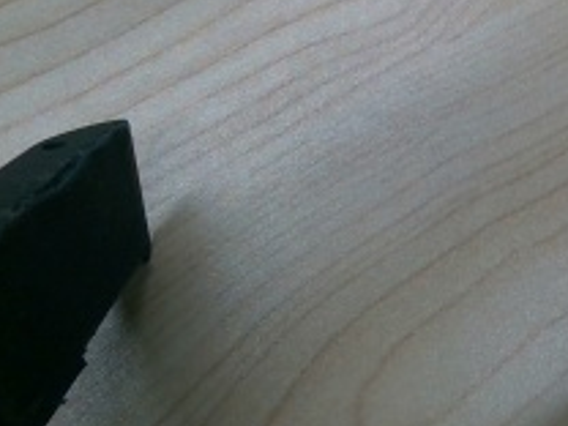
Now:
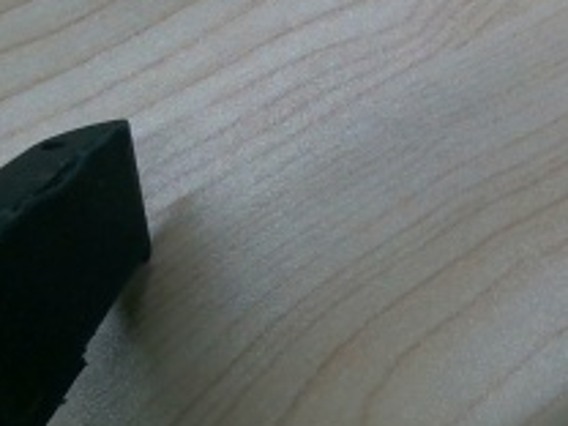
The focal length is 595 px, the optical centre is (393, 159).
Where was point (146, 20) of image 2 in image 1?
[141, 14]
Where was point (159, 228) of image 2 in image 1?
[155, 220]
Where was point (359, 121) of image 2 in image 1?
[353, 114]
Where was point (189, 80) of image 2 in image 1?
[185, 73]
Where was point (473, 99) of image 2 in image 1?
[467, 92]
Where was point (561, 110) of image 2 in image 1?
[554, 102]
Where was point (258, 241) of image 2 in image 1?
[253, 233]
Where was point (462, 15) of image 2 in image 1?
[456, 8]
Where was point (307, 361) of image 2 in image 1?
[301, 351]
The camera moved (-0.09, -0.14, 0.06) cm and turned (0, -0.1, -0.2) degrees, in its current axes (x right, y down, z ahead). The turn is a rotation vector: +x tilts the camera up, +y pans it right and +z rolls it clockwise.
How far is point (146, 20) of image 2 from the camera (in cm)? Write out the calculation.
Same point in image 1: (141, 14)
Lens distortion: small
Corrected for the turn = (141, 14) rotated by (0, 0.1, 0.2) degrees = (143, 13)
Disparity in y = 13 - 20 = -7 px, too small to triangulate
Depth ≈ 11.3 cm
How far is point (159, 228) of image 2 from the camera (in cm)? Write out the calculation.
Same point in image 1: (155, 220)
Lens distortion: small
Corrected for the turn = (155, 220) rotated by (0, 0.1, 0.2) degrees = (156, 219)
Disparity in y = 219 - 228 = -9 px, too small to triangulate
Depth ≈ 9.9 cm
